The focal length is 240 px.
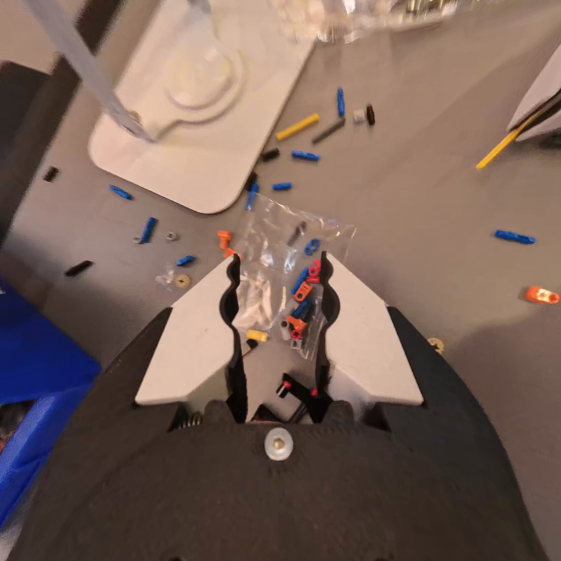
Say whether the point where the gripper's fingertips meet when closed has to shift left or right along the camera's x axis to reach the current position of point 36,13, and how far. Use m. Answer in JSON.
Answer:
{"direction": "left", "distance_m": 0.119}

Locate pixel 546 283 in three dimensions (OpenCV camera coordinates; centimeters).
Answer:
(18.9, 0.2, 16.7)

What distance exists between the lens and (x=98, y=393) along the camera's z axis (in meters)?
0.062

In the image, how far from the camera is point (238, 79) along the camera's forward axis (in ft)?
0.699

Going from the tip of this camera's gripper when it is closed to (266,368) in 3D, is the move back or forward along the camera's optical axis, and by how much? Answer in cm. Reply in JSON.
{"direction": "forward", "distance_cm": 3.9}

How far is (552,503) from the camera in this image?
15.4 cm

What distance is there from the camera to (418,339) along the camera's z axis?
78 millimetres

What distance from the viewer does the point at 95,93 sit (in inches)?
6.57

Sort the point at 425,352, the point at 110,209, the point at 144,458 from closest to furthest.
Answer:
the point at 144,458, the point at 425,352, the point at 110,209

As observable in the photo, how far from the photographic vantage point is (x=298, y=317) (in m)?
0.187

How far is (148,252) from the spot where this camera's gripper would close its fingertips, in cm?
13.8

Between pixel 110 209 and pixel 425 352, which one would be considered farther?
pixel 110 209

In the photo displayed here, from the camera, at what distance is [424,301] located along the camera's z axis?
7.02 inches

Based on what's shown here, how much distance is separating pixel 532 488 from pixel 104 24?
1.821ft

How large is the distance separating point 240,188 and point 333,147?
0.287 ft

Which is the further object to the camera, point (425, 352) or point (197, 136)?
point (197, 136)

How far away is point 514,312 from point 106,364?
0.330m

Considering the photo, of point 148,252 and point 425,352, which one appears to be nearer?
point 425,352

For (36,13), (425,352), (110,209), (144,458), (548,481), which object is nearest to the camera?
(144,458)

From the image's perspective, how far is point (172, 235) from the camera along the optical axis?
0.692 feet

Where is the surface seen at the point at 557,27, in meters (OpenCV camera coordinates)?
(0.218, -0.198, 0.185)

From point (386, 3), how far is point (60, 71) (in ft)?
1.095

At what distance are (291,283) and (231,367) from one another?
128 millimetres

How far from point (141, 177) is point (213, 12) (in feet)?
0.577

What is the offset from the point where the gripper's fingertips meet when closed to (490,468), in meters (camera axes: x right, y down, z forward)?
(0.043, 0.055, -0.103)

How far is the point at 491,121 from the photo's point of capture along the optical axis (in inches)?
7.27

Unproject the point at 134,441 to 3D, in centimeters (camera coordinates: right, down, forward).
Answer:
(-3.3, 3.6, 5.3)
